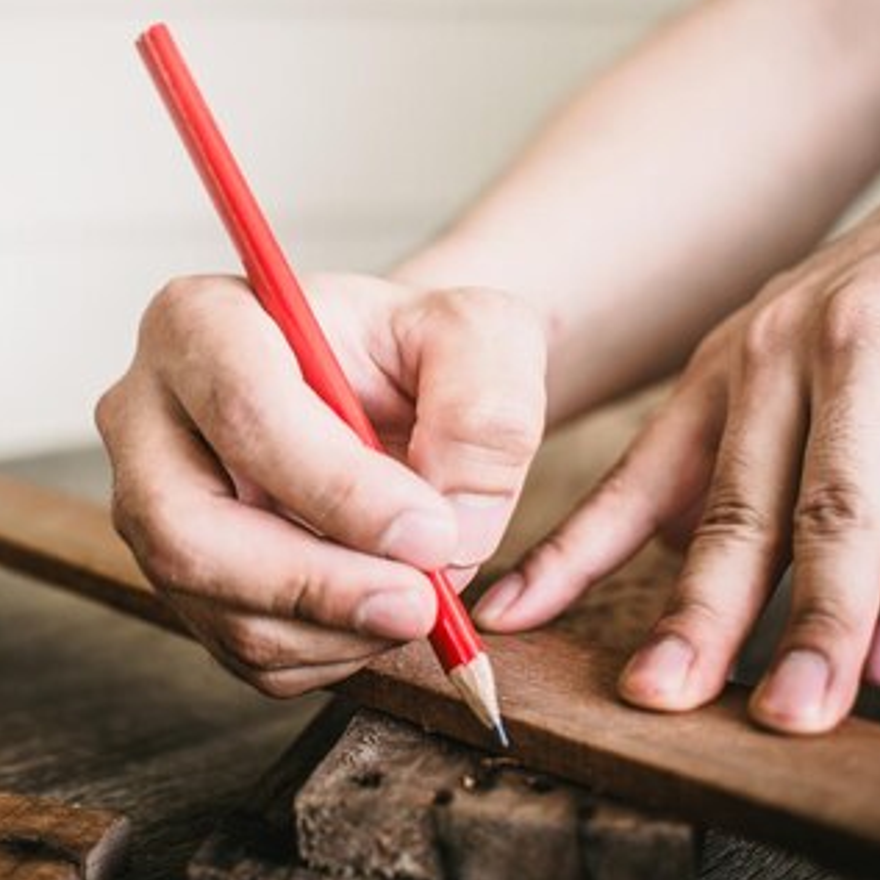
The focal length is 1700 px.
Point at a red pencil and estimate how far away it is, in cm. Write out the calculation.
Position in the image: (303, 337)
Edge pixels: (148, 31), (503, 742)
Apparent span = √((503 − 148)² + (742 − 31)²) = 795 px
Real span ≈ 16.8 cm
Depth = focal length × real span ÷ apparent span = 1700 × 16.8 ÷ 795 = 35.9 cm
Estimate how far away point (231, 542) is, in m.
0.332
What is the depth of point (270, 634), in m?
0.335
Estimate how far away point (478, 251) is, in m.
0.479
